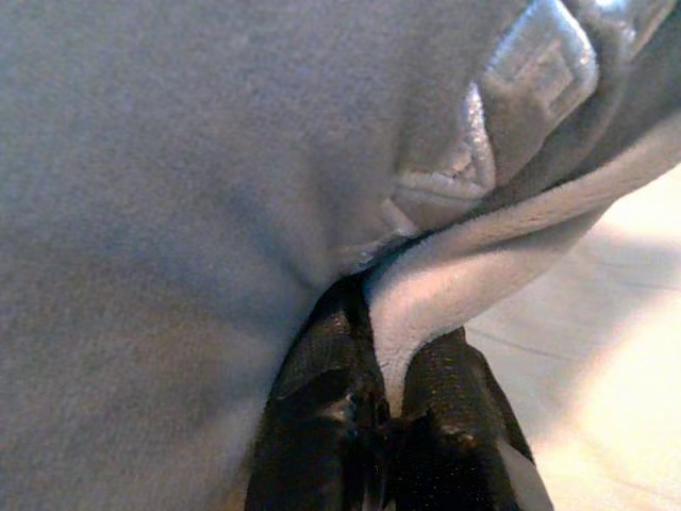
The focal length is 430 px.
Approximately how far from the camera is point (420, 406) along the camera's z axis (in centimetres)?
6.2

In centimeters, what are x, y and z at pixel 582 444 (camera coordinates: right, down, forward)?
(10.6, 8.4, 18.7)

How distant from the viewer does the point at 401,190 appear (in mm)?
64

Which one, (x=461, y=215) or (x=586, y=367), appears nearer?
(x=461, y=215)

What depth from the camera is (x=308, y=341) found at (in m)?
0.067

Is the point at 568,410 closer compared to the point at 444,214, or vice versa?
the point at 444,214

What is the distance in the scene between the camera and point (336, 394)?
0.059 meters

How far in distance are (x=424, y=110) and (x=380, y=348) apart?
3.6 centimetres

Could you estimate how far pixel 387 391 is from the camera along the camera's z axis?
0.217 ft

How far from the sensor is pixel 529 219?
0.066 m

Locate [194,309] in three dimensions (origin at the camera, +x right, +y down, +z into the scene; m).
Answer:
(-0.020, 0.008, 0.061)

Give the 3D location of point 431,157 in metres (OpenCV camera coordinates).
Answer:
(0.013, -0.014, 0.062)

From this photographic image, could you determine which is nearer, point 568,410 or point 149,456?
point 149,456

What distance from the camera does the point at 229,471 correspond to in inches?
2.75

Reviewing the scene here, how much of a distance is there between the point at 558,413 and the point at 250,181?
0.199 metres

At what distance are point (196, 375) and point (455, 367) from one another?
0.126ft

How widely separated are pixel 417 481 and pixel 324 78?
0.183ft

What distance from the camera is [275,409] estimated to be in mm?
60

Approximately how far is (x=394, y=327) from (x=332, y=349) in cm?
1.1

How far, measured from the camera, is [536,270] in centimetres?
6.9
